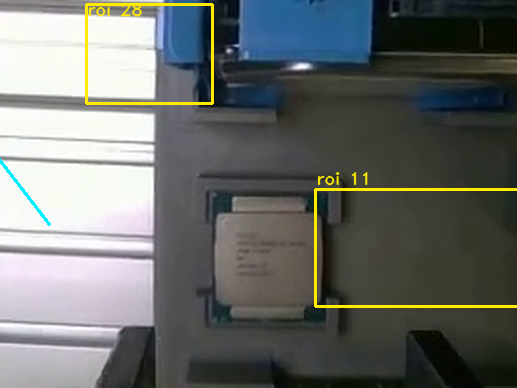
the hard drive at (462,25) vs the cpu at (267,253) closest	The hard drive
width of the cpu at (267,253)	4 cm
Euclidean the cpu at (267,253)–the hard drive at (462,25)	16 cm
